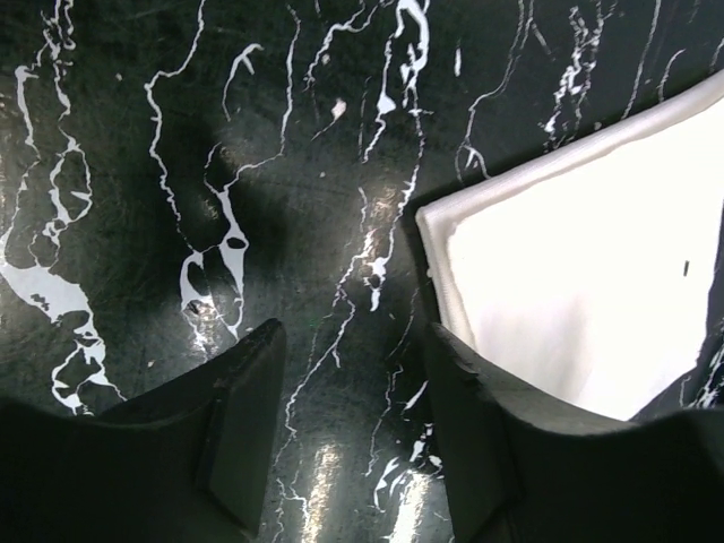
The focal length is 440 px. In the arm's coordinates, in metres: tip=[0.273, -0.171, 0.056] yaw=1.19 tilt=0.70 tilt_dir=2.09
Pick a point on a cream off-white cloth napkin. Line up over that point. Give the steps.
Cream off-white cloth napkin: pixel (571, 263)
Going straight down, the gripper lands at: (306, 286)
Error right in the picture ~ 0.160 m
Error up in the picture ~ -0.009 m (measured parallel to the ground, though from here the point appears above the landing spot)
Picture right, in the arm's axes = (cos(yaw), sin(yaw)) = (cos(1.19), sin(1.19)) = (0.372, 0.928)
Picture up, in the arm's axes = (-sin(yaw), cos(yaw)) = (-0.928, 0.372)
Move = error right * picture right + error up * picture up = 0.160 * (0.372, 0.928) + (-0.009) * (-0.928, 0.372) = (0.068, 0.145) m
Target = tip + move = (0.273, -0.171) + (0.068, 0.145) = (0.341, -0.026) m
Length of the move = sqrt(0.068**2 + 0.145**2) = 0.160 m
Lined up to begin with (within 0.02 m)? 0.160 >= 0.02, so no
